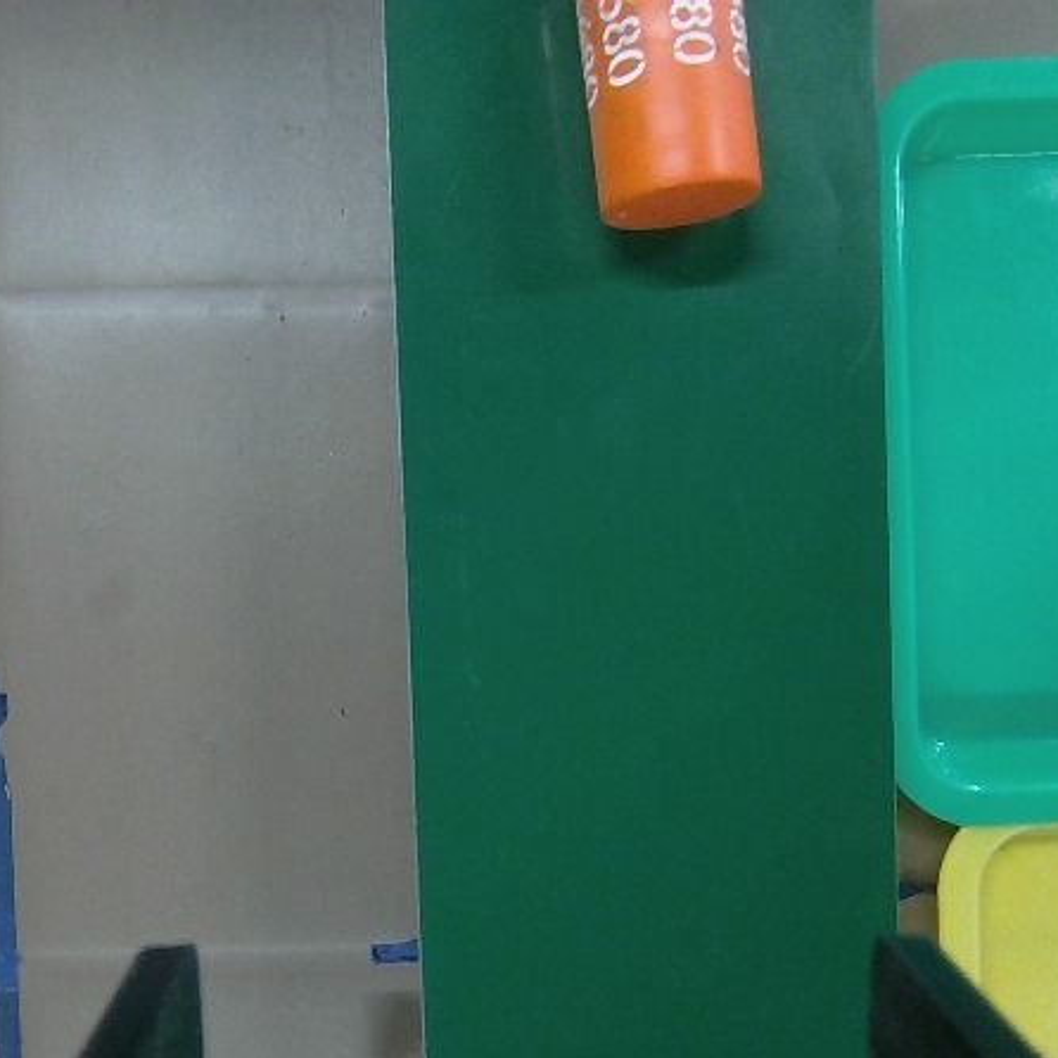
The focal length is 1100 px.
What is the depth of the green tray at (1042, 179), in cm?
37.7
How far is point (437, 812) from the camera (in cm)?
33.5
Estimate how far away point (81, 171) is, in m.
0.401
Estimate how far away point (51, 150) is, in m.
0.401
